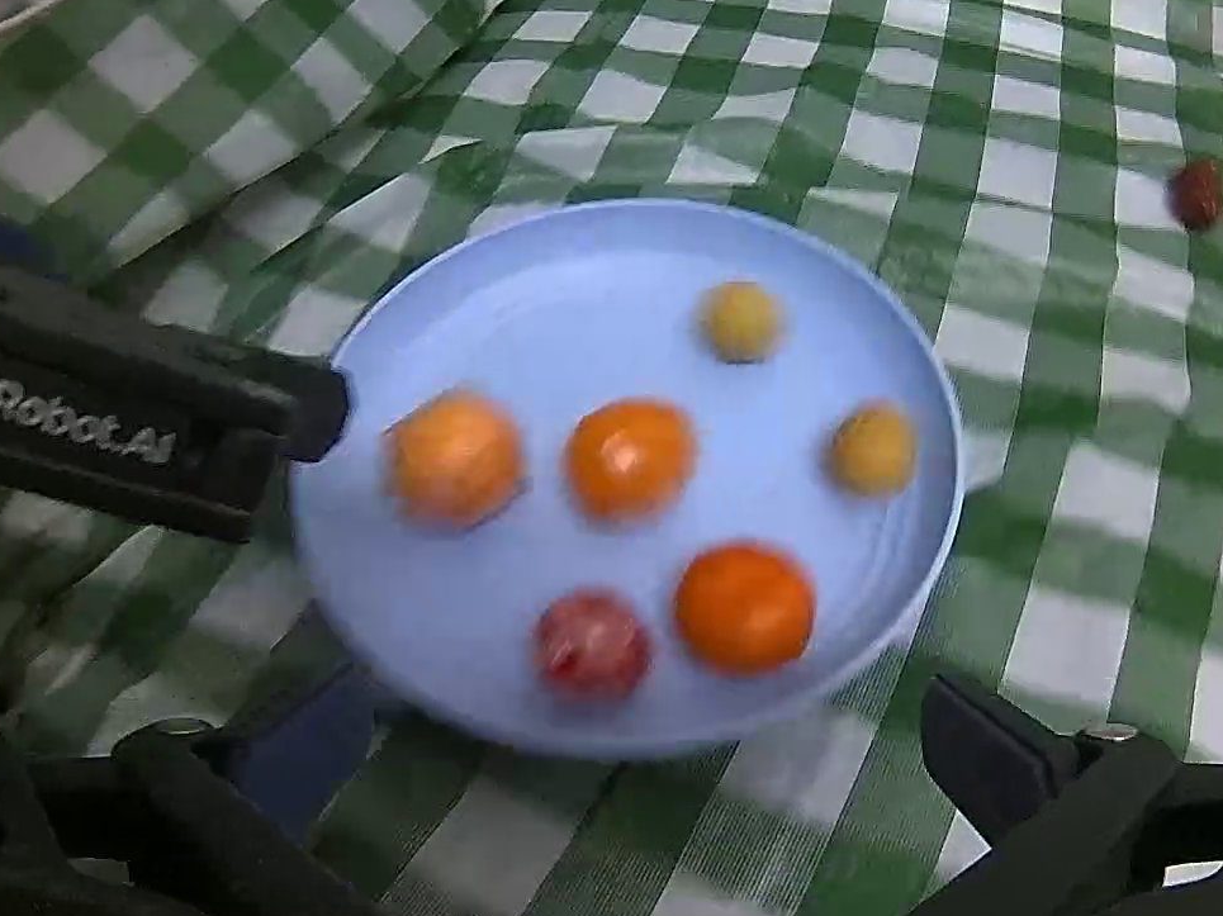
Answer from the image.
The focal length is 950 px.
If a gripper can open just wide enough to grasp the light blue plate located at 560,316, can it open wide enough to grasp the red fruit located at 595,648? Yes
Suppose a drawer is sized exactly for the small orange fruit located at 743,597. Could the light blue plate located at 560,316 go in it? No
